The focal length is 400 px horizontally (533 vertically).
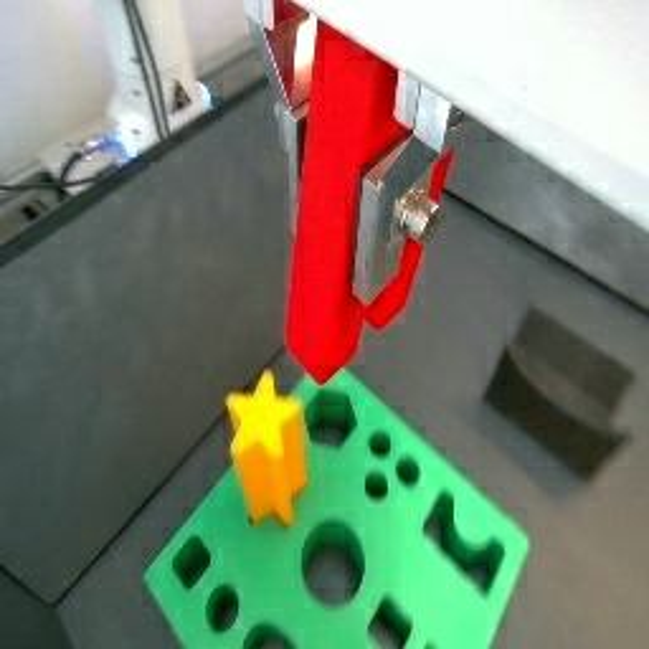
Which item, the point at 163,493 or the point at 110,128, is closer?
the point at 163,493

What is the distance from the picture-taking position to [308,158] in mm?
123

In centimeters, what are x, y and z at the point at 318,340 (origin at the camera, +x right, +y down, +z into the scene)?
(0.1, 0.4, 16.6)

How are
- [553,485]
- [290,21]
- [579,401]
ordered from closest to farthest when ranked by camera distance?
[290,21] < [553,485] < [579,401]

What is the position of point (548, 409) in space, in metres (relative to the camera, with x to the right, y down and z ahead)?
(0.234, 0.062, 0.397)

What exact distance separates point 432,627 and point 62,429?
34.3cm

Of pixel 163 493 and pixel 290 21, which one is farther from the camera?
pixel 163 493

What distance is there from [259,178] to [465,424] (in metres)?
0.319

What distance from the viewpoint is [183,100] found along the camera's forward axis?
0.572m

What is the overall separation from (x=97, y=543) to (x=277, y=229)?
1.029ft

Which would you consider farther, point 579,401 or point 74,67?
point 74,67

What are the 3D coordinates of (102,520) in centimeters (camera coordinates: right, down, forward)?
(-20.5, 13.9, 37.8)

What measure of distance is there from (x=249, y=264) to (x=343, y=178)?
1.180ft

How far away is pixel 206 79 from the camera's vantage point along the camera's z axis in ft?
2.935

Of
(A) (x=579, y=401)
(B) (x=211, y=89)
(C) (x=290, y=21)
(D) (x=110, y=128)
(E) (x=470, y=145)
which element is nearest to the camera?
(C) (x=290, y=21)

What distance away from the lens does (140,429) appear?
398 mm

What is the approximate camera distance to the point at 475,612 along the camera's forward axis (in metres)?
0.307

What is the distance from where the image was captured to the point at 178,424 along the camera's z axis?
1.376 feet

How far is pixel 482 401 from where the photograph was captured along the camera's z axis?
455mm

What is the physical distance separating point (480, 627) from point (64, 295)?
41.3 centimetres

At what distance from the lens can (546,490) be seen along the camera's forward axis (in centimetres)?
40.4

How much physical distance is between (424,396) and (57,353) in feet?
1.241

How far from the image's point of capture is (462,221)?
60.7cm
